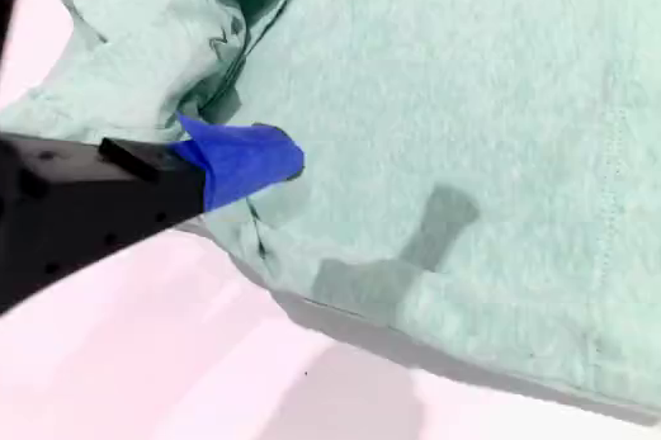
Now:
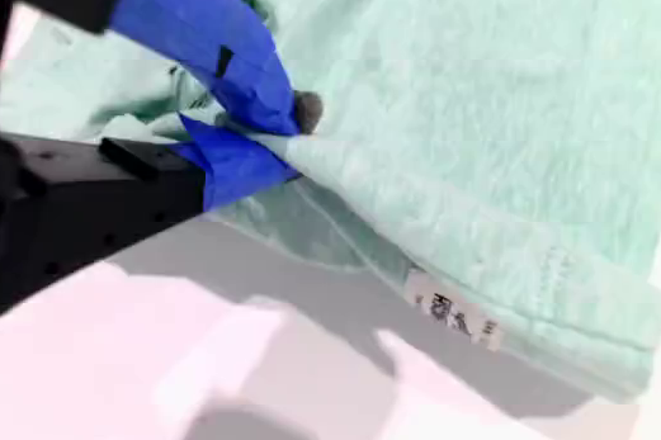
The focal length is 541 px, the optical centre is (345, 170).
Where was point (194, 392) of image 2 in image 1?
[283, 373]
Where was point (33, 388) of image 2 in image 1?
[104, 385]
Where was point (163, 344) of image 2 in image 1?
[245, 329]
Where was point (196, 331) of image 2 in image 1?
[280, 313]
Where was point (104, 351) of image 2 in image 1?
[182, 341]
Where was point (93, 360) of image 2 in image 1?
[170, 351]
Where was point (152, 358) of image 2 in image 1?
[235, 343]
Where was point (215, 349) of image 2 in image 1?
[302, 329]
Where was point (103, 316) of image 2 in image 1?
[179, 307]
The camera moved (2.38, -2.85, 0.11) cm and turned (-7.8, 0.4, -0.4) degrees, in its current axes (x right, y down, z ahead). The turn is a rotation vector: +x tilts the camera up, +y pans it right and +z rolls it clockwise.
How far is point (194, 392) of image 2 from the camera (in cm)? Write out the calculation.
In image 1: (283, 373)
Lens distortion: too large to triangulate
Depth ~ 15.5 cm
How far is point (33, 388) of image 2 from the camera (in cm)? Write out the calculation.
In image 1: (104, 385)
Lens distortion: too large to triangulate
Depth ~ 18.1 cm
